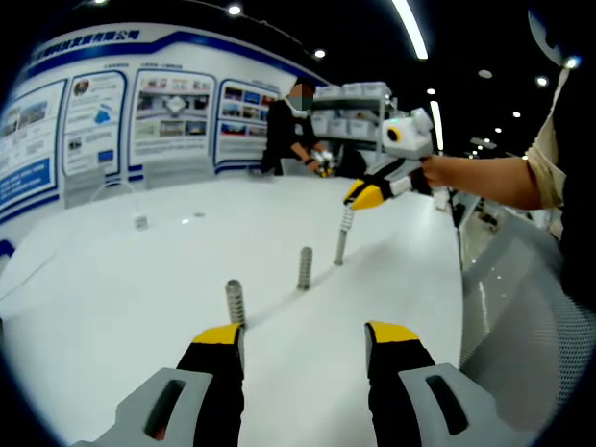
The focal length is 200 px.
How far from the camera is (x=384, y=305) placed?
0.747 feet

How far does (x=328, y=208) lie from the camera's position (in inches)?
26.50

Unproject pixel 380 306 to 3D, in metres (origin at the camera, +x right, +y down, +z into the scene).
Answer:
(0.103, 0.104, 0.227)

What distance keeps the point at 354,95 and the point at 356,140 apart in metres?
0.628

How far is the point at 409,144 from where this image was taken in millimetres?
257

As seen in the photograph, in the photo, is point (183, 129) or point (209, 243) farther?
point (183, 129)

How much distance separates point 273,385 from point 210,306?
0.119 metres

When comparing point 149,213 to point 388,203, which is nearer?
point 149,213

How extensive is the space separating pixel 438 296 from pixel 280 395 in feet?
0.847

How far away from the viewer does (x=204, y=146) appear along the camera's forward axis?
1.991 meters

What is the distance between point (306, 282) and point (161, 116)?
2.172 metres

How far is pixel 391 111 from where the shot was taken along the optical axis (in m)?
2.447

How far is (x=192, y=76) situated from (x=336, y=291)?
2.423 meters

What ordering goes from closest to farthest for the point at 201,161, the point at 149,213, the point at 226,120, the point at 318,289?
the point at 318,289, the point at 149,213, the point at 201,161, the point at 226,120

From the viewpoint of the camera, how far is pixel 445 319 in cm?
19.1

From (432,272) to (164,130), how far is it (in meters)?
2.270

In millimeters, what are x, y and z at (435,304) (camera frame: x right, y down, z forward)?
(194, 112, 222)

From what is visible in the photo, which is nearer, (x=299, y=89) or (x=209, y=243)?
(x=209, y=243)

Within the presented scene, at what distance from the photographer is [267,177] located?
112.5cm

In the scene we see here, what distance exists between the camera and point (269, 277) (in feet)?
0.903

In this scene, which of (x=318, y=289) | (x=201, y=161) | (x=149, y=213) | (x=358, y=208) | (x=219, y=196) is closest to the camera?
(x=318, y=289)

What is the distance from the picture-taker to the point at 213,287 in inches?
9.30

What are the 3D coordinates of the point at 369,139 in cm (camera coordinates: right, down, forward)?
(86.7, -102.3, 223.3)
